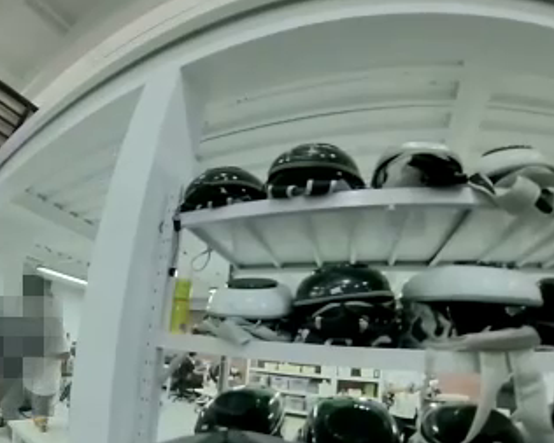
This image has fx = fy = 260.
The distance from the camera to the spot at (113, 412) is 0.5 metres.
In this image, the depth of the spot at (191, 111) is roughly 1.2 metres.
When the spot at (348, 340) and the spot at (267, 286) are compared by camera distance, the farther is the spot at (267, 286).
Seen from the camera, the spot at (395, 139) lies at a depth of 1.9 metres.
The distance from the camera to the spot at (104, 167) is 2.1 metres.
